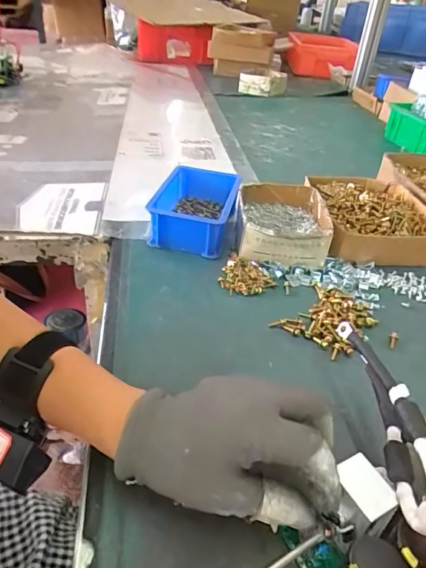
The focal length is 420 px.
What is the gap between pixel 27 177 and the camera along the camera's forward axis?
65.0 cm

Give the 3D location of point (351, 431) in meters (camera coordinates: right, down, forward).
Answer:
(0.108, 0.114, 0.337)

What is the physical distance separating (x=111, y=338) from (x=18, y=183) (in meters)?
0.374

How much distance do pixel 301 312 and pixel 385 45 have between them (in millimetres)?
2174

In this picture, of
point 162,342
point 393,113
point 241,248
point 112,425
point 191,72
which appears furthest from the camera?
point 191,72

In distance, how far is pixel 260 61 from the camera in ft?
4.136

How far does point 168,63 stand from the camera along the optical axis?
4.689ft

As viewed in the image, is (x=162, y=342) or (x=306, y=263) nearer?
(x=162, y=342)

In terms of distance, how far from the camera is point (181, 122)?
0.999 metres

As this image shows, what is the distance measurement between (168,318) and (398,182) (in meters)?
0.437

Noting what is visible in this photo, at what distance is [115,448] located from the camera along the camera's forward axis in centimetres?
27.3

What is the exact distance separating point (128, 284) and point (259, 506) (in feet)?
0.890

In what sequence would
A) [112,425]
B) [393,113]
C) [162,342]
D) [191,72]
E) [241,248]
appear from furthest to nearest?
1. [191,72]
2. [393,113]
3. [241,248]
4. [162,342]
5. [112,425]

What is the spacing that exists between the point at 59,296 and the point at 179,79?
37.89 inches

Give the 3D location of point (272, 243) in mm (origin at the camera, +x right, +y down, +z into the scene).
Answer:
(68, -47, 478)

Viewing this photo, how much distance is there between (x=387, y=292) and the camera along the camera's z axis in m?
0.484

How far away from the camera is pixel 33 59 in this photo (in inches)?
54.40

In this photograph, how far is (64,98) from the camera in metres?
0.966

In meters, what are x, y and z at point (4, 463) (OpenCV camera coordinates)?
(-0.138, 0.119, 0.277)

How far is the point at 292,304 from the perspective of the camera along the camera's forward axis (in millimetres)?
454

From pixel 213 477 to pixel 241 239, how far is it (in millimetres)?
298

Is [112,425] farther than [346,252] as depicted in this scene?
No
